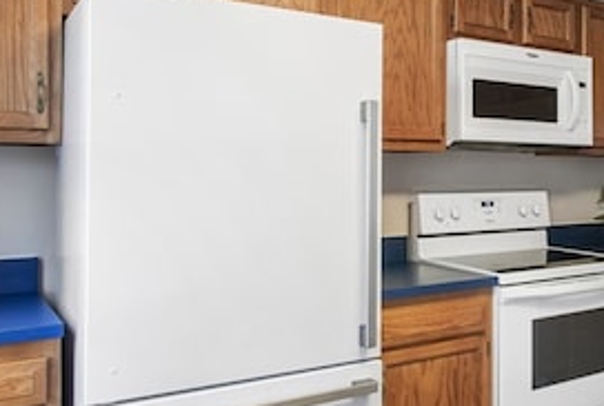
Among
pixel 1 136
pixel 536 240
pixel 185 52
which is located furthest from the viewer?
pixel 536 240

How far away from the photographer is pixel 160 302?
5.94 ft

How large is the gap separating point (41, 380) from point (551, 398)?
5.68 feet

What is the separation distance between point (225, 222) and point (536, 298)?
1281 millimetres

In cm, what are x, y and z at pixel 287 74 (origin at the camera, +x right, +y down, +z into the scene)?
(-3, -35, 191)

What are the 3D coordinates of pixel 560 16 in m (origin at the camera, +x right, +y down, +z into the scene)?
(1.21, -0.88, 3.00)

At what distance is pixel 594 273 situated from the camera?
8.51 feet

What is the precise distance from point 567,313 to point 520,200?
2.37ft

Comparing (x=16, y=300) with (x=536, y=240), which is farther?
(x=536, y=240)

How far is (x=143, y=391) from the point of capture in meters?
1.81

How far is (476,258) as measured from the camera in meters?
2.92

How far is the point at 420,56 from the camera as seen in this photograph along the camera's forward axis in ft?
8.88

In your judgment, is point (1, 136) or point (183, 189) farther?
point (1, 136)

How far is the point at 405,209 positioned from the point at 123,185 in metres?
1.49

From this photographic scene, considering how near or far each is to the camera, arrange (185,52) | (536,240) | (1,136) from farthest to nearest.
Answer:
(536,240) > (1,136) > (185,52)

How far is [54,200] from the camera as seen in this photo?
2.47m

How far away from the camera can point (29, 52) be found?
2.21m

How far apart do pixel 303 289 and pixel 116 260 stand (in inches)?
18.8

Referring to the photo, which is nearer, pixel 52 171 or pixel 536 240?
pixel 52 171

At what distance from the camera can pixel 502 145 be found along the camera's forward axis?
282 centimetres

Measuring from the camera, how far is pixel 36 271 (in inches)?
97.1

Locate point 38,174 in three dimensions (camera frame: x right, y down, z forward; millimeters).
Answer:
(-821, -99, 2490)

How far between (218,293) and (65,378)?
0.47 m
